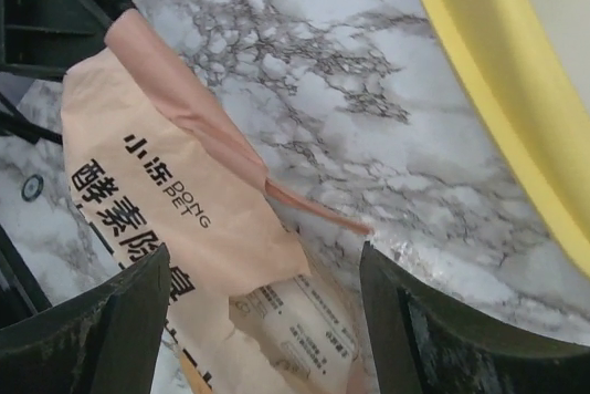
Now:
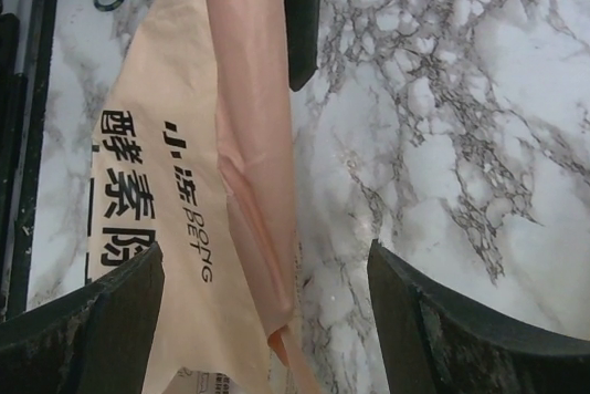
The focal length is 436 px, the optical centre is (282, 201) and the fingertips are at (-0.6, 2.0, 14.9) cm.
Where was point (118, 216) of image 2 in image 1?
[123, 232]
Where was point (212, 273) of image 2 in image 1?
[207, 217]
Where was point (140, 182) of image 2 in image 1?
[123, 205]
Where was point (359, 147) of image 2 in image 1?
[262, 126]
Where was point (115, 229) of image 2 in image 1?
[127, 240]
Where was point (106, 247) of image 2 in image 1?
[129, 252]
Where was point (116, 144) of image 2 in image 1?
[93, 191]
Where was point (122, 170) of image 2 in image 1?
[106, 208]
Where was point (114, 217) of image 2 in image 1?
[121, 234]
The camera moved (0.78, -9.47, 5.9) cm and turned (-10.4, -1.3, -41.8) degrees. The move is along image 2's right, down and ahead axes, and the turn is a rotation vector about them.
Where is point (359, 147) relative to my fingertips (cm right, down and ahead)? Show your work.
In image 1: (262, 126)
Lens distortion: small
With the camera's turn undone = (262, 126) rotated by (10.4, 1.3, 41.8) degrees = (357, 58)
Parallax in y = 58 - 147 = -89 px
Pixels from centre = 58 - 201 = -143 px
Depth = (focal length × move down - pixels from centre × move ahead) / parallax = (436 × (-9.47) - (-143) × 5.9) / (-89) = (-4128.92 - (-843.7)) / (-89) = -3285.22 / (-89) = 36.9 cm
Right of the camera = (x - centre x) × depth / focal length = (359 - 282) × 36.9 / 436 = 6.5 cm
Down from the camera = (y - centre y) × depth / focal length = (147 - 201) × 36.9 / 436 = -4.6 cm
From the fingertips = (right, down, depth) - fingertips = (6.5, -4.6, 36.9) - (-0.6, 2.0, 14.9) = (7.1, -6.6, 22.0) cm
Would closing now pinch that exact spot? no
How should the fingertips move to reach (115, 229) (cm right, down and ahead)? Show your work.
In image 1: (127, 240)
Lens distortion: small
With the camera's turn undone = (127, 240) rotated by (10.4, 1.3, 41.8) degrees = (175, 56)
Parallax in y = 56 - 229 = -173 px
Pixels from centre = 56 - 201 = -145 px
Depth = (focal length × move down - pixels from centre × move ahead) / parallax = (436 × (-9.47) - (-145) × 5.9) / (-173) = (-4128.92 - (-855.5)) / (-173) = -3273.42 / (-173) = 18.9 cm
Right of the camera = (x - centre x) × depth / focal length = (115 - 282) × 18.9 / 436 = -7.2 cm
Down from the camera = (y - centre y) × depth / focal length = (229 - 201) × 18.9 / 436 = 1.2 cm
From the fingertips = (right, down, depth) - fingertips = (-7.2, 1.2, 18.9) - (-0.6, 2.0, 14.9) = (-6.6, -0.8, 4.0) cm
Would closing now pinch that exact spot? no
